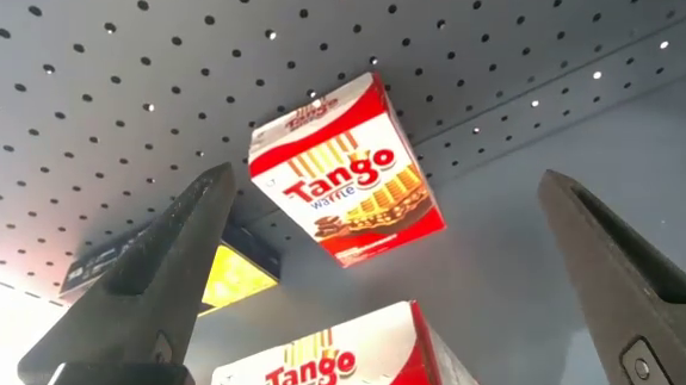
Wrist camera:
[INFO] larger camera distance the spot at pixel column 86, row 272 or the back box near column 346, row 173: spot at pixel column 86, row 272
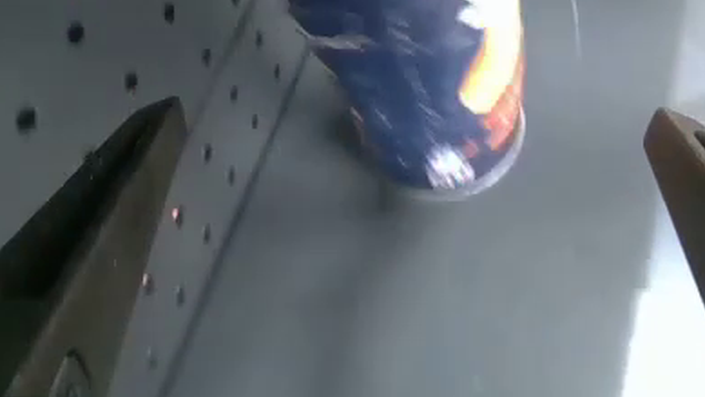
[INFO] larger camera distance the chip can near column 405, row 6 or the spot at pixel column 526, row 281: spot at pixel column 526, row 281
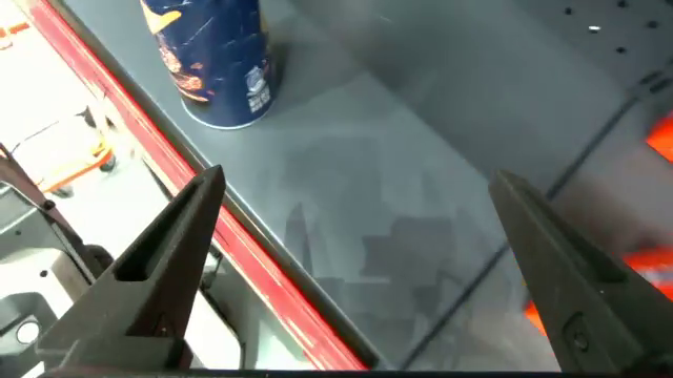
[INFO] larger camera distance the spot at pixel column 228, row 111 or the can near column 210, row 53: spot at pixel column 228, row 111
